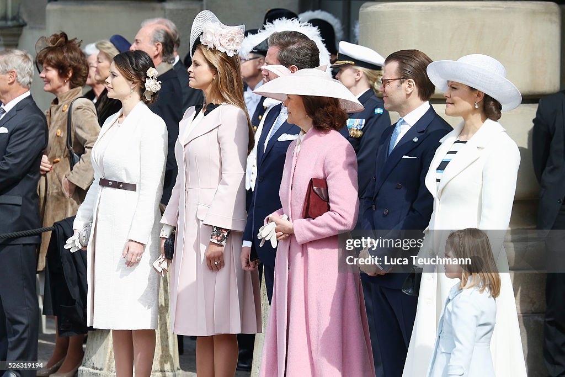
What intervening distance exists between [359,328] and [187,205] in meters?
1.59

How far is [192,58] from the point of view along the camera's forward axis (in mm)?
10648

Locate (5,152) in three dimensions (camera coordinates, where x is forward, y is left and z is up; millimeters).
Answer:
(11641, 1664, 219)

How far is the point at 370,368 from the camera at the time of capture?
9.29 m

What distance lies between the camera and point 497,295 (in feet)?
26.1

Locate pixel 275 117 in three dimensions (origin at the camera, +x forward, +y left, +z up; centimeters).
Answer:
(1045, 4, 38)

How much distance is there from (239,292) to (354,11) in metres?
8.98

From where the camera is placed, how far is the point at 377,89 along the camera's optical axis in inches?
469

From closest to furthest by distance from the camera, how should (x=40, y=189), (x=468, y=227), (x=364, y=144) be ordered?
(x=468, y=227) → (x=364, y=144) → (x=40, y=189)

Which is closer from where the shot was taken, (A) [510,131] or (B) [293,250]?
(B) [293,250]

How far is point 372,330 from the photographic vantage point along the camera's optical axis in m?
11.2

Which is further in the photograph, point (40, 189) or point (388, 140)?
point (40, 189)

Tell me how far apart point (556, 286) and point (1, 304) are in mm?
3378

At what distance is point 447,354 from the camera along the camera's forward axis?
779 centimetres

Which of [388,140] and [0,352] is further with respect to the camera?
[0,352]

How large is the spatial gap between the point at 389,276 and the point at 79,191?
13.3ft

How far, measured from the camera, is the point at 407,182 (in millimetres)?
9133

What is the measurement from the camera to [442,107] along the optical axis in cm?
1141

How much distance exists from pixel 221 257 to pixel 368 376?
4.22 ft

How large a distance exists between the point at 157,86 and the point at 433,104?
1.66 m

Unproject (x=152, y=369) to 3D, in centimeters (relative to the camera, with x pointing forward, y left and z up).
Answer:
(1194, 80, -112)

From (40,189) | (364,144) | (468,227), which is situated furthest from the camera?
(40,189)

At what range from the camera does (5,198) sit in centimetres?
1167
